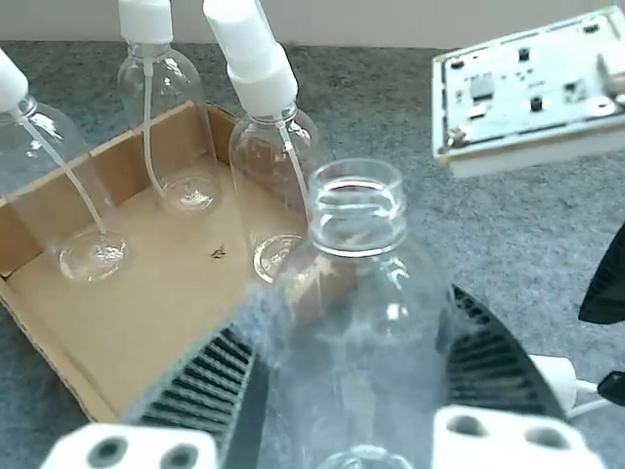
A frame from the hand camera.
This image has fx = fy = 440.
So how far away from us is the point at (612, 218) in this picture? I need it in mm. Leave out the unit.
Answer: 277
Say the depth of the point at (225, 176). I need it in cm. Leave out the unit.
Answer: 29.9
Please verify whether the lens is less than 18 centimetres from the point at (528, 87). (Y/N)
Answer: Y.
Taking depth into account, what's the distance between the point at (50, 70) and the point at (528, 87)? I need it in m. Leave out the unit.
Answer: 0.426
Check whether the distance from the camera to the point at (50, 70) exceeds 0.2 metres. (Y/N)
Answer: Y.
